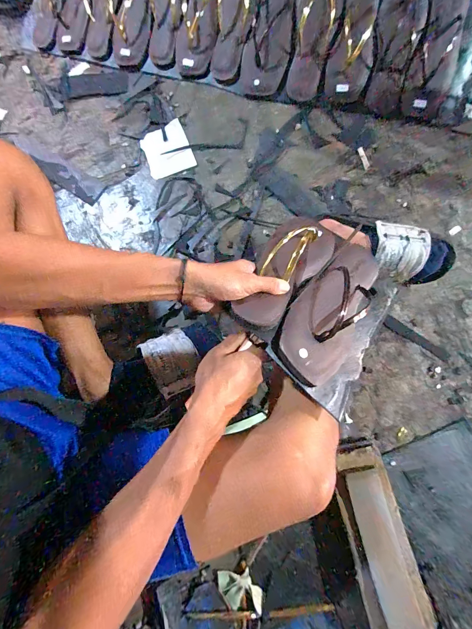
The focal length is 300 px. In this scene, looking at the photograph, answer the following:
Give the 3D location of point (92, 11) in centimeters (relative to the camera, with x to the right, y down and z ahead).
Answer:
(-34.0, -72.3, 65.5)

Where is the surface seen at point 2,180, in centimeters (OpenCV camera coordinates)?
(-28.2, -16.3, 35.0)

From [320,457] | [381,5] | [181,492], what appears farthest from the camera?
[381,5]

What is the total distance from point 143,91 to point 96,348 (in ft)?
2.064

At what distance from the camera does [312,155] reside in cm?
62.6

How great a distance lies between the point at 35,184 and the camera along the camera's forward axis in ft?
1.208

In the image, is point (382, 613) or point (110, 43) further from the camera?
point (110, 43)

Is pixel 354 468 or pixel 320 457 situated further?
pixel 354 468

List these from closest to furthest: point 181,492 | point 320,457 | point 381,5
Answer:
point 181,492 < point 320,457 < point 381,5

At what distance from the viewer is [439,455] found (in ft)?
1.774

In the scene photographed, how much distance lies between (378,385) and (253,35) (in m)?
0.762

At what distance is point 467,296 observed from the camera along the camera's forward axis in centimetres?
58.7

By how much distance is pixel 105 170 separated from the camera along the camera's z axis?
25.40 inches

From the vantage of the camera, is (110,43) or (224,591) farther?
(110,43)

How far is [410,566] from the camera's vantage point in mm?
477

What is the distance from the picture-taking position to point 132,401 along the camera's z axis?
0.451m

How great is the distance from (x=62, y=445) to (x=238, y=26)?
0.838 m

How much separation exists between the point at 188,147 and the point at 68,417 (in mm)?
559

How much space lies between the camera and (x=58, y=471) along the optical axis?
37.1 cm

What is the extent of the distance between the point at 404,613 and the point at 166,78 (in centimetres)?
107.1

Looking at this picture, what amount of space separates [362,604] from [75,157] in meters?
0.967

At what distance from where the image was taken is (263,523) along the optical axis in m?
0.353

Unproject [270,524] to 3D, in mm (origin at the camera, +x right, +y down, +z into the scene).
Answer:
(38, 228, 354)
